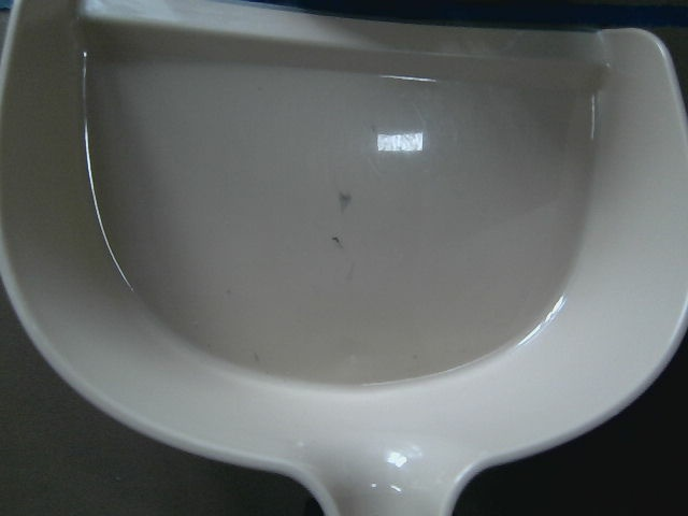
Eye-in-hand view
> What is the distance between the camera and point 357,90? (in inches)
8.2
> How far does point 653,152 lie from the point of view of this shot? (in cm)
20.3
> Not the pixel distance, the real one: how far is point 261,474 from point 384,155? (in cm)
13.4
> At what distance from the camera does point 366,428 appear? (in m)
0.169
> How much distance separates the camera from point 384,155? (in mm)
205
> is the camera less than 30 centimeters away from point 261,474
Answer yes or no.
Yes
